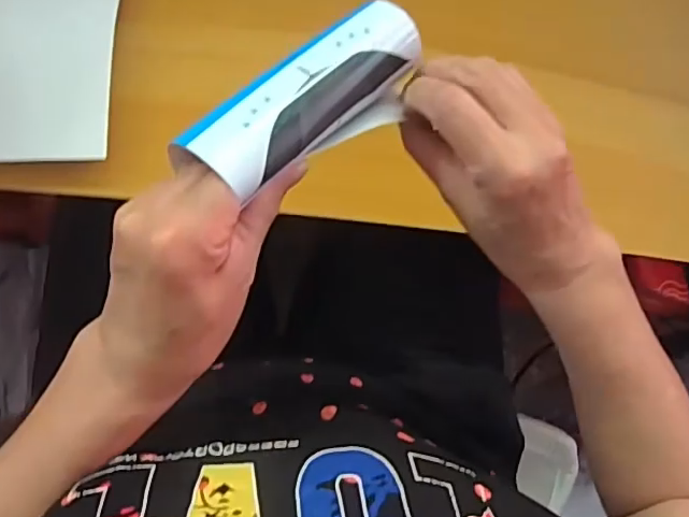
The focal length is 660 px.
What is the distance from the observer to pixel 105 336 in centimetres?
28.7

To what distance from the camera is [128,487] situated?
26.5 cm

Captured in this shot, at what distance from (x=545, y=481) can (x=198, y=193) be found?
1.768 feet

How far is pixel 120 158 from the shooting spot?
0.374m

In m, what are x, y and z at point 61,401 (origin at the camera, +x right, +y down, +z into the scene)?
(-0.137, 0.069, 0.296)

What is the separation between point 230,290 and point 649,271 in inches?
17.96

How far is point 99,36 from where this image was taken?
1.212 ft

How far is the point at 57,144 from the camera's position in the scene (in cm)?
36.6

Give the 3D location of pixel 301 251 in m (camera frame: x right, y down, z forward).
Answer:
(-0.038, -0.006, 0.584)

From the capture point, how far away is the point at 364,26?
28.8 cm

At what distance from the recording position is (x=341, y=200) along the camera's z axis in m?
0.427

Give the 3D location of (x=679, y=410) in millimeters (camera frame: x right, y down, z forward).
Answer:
(198, 88, 346)

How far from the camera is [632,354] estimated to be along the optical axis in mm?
333

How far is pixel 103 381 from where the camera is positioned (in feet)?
0.950

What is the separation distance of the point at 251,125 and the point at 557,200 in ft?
0.455
